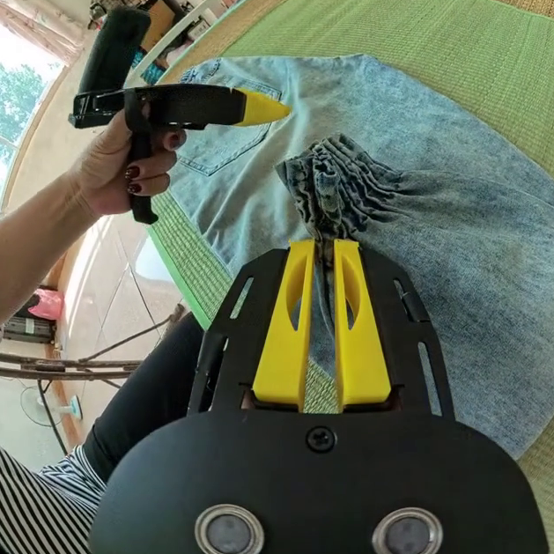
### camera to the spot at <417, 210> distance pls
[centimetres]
The camera sees the spot at <417, 210> at a depth of 20.0cm.

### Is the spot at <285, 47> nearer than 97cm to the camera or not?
Yes

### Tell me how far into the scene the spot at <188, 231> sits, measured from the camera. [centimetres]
Relative to the camera, the spot at <188, 231> sits at a depth of 38.7cm.

